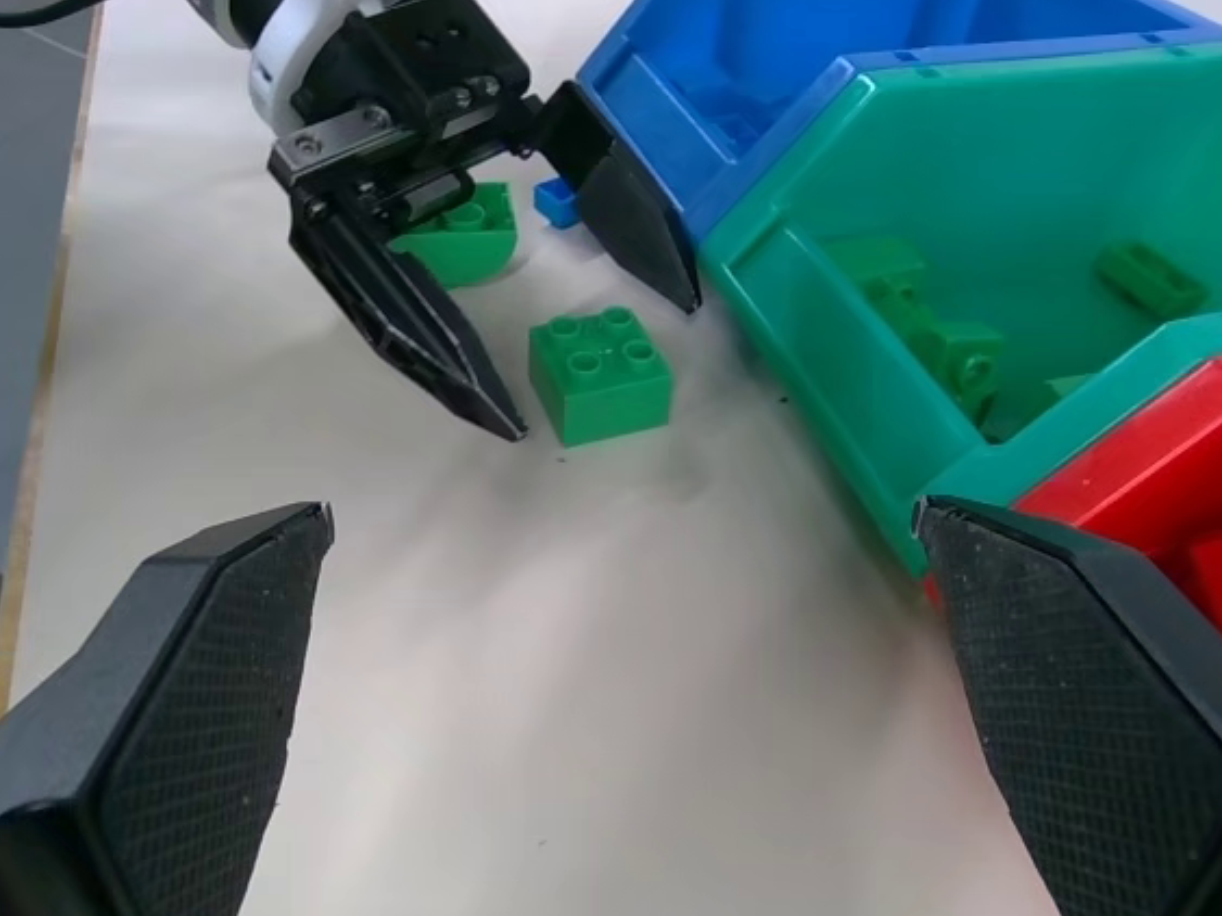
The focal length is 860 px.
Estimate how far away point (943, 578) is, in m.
0.10
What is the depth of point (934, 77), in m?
0.22
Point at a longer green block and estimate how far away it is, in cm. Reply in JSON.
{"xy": [452, 231], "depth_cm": 26.0}
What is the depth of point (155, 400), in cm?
23.8
